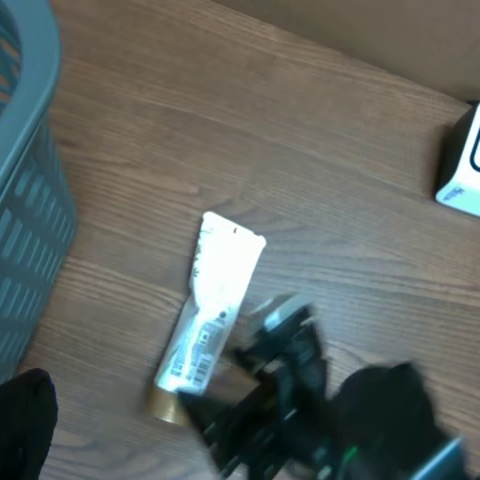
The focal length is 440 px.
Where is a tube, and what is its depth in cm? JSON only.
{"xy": [230, 246], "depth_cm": 46.8}
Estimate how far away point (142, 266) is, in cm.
46.9
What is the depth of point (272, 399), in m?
0.317
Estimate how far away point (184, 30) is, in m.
0.547
